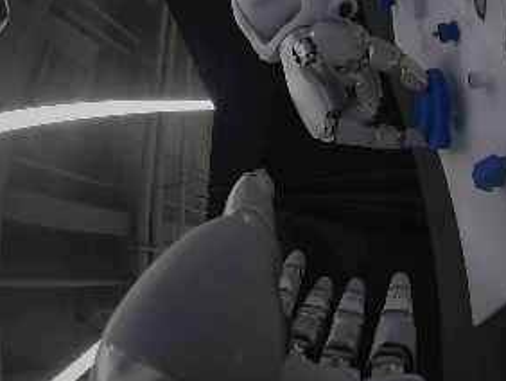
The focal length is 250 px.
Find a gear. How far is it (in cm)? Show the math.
Pixel: (435, 110)
Opposite edges: (433, 69), (433, 150)
Apparent span = 150 - 69 = 81 px
Real span ≈ 6.4 cm
Depth = focal length × real span / apparent span = 250 × 6.4 / 81 = 19.8 cm
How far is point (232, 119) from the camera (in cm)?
154.3
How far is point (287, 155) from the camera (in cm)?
127.0
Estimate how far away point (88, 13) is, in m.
2.12
